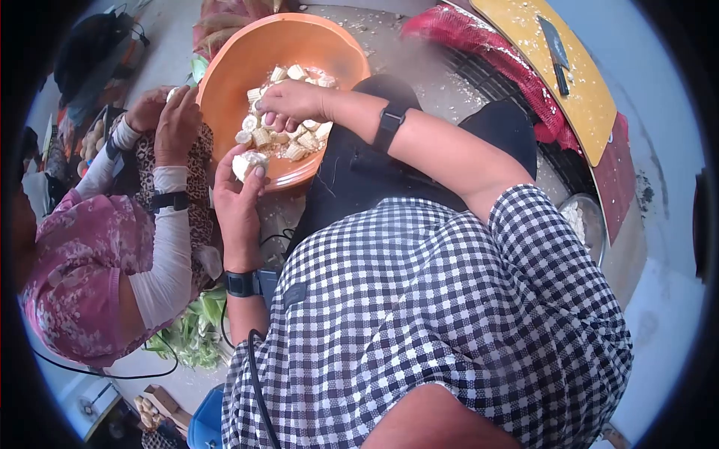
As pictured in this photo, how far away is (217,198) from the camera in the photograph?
25.7 cm

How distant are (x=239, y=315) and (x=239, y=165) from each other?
210 millimetres

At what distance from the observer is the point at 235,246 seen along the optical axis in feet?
0.856

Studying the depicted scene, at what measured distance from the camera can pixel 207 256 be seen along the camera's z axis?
0.421 m

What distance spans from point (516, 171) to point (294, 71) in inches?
26.77

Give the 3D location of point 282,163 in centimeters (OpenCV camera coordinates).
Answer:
(-23.5, -19.3, 65.8)

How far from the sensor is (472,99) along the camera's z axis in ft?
2.058

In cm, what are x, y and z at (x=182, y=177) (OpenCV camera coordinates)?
(-28.0, -7.7, 27.5)

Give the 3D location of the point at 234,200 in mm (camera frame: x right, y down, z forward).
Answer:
(-156, -32, 255)

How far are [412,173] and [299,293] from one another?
21.1 centimetres

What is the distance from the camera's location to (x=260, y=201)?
684mm

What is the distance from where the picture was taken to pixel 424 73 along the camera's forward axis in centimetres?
61.9

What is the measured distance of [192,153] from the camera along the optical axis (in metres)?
0.410

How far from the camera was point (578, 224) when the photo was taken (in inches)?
23.19

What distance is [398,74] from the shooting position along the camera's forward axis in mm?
631
